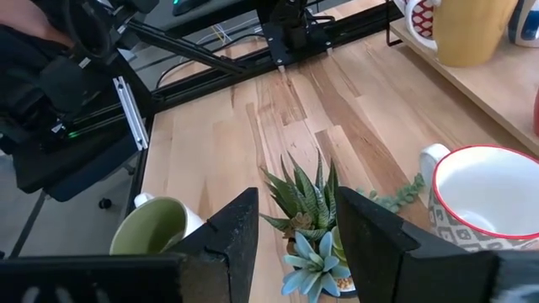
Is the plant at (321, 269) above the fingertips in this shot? no
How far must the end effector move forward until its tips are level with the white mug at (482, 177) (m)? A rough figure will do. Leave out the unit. 0.13
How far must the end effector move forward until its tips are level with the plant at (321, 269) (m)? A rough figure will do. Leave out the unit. 0.08
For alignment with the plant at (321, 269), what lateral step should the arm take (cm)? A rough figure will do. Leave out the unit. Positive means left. -3
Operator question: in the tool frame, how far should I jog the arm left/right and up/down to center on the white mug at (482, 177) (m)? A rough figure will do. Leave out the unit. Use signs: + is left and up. -0.18, -0.05
